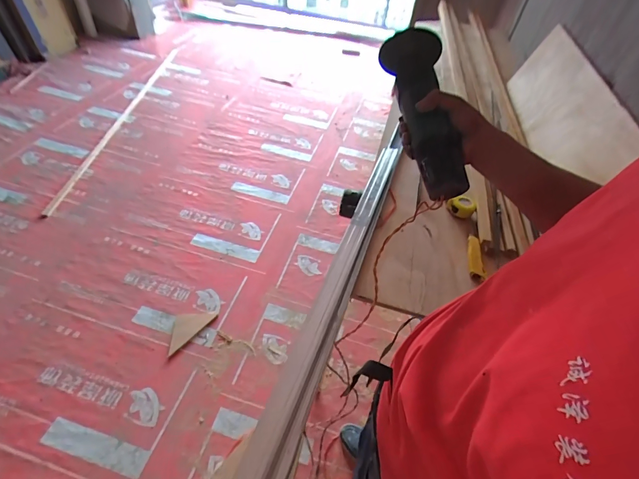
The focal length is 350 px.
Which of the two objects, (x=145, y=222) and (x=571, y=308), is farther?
(x=145, y=222)

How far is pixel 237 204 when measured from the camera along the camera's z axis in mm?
2612

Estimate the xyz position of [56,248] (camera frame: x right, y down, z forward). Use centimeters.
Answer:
(-154.9, 5.5, 203.2)

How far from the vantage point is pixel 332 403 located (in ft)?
4.789

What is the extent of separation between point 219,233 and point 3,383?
4.085ft

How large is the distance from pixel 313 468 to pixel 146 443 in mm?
651

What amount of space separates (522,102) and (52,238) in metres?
2.584

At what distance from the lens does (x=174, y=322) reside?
1.733 metres

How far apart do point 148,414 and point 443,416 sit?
4.763ft

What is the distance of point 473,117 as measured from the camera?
488mm

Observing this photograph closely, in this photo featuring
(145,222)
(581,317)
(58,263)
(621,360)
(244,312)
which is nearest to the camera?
(621,360)

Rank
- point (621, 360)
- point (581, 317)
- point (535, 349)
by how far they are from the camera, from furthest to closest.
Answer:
1. point (535, 349)
2. point (581, 317)
3. point (621, 360)

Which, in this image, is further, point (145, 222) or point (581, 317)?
point (145, 222)

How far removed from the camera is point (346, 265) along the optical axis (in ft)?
2.705

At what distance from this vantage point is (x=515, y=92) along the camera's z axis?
4.553ft

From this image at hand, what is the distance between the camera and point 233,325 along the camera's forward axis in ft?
5.623

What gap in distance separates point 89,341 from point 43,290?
451 millimetres

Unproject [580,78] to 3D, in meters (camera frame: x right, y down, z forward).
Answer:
(0.798, -0.494, 1.058)

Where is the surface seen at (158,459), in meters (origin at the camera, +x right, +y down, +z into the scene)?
(-0.598, 0.818, 1.286)

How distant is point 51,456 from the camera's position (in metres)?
1.267

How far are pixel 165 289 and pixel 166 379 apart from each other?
21.26 inches

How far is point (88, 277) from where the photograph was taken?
6.297 feet

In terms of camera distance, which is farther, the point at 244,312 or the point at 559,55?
the point at 244,312
